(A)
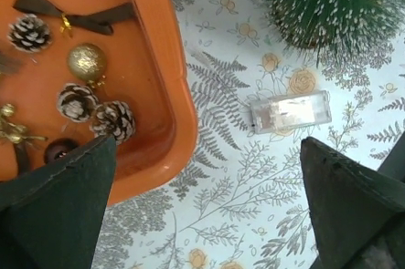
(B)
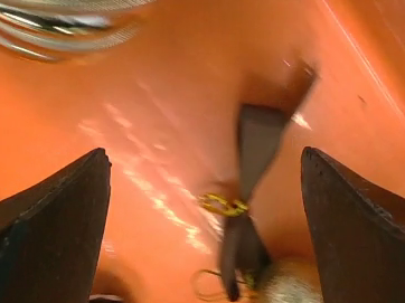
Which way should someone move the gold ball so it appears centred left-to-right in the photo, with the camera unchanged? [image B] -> left
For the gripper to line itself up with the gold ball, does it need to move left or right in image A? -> left
